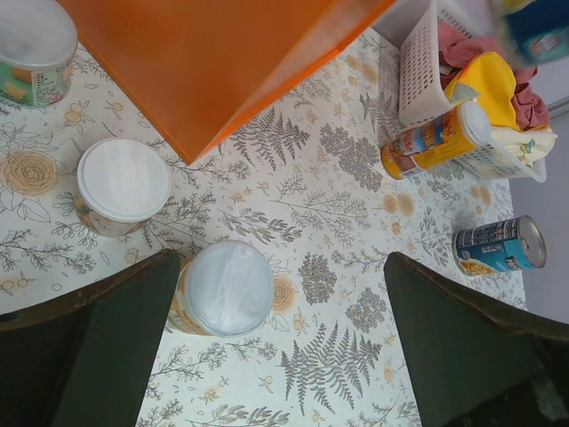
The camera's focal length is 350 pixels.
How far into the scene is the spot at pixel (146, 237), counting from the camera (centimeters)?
32.5

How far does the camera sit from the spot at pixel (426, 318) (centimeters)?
10.7

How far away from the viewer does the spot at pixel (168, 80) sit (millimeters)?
297

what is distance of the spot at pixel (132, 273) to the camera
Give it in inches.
4.5

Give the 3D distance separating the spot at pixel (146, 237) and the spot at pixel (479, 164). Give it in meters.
0.617

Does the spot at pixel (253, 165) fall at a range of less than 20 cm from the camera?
No.

